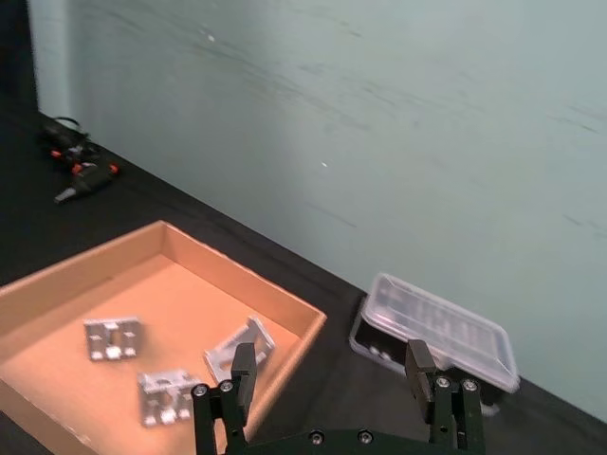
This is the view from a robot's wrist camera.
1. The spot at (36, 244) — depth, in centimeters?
About 36.5 centimeters.
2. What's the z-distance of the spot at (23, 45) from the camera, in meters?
About 0.824 meters.
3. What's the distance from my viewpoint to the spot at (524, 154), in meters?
About 0.583 meters.
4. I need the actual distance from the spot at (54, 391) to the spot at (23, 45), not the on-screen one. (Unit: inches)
About 35.2 inches.
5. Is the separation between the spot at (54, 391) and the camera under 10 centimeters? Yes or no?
No.
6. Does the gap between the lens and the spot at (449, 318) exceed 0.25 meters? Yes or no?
Yes.
